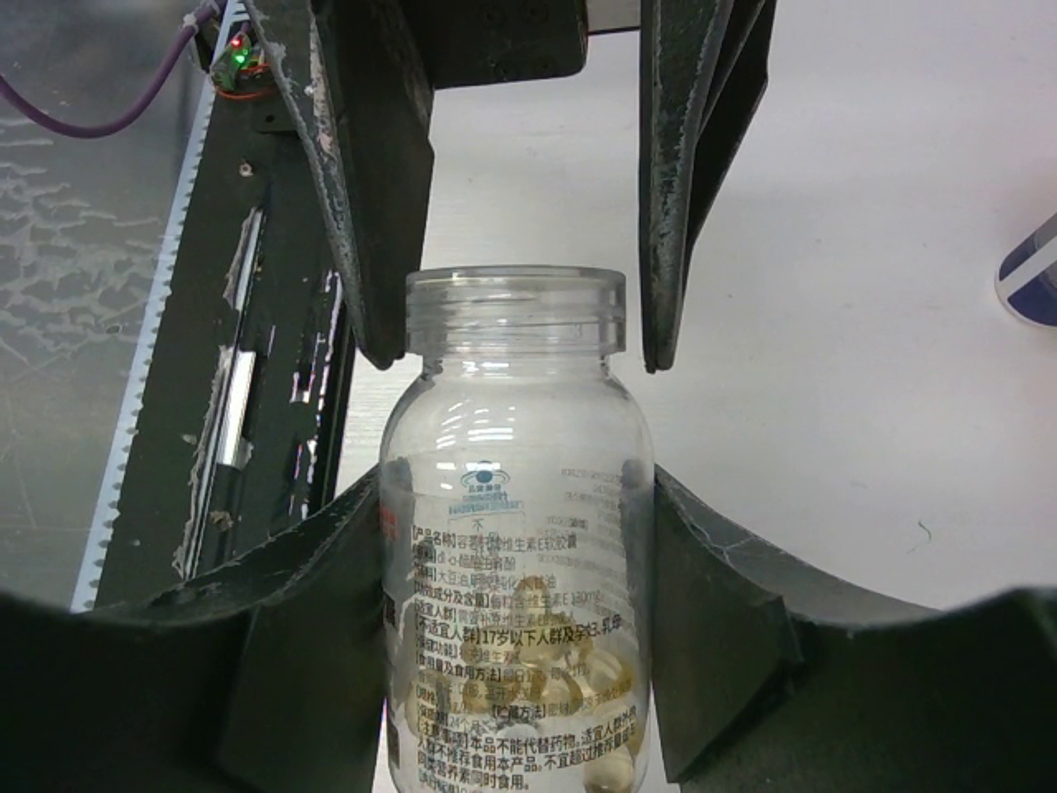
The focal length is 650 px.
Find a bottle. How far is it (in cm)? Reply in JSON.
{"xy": [516, 470], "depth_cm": 9.6}
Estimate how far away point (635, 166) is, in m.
0.398
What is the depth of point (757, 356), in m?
0.352
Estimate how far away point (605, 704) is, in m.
0.102
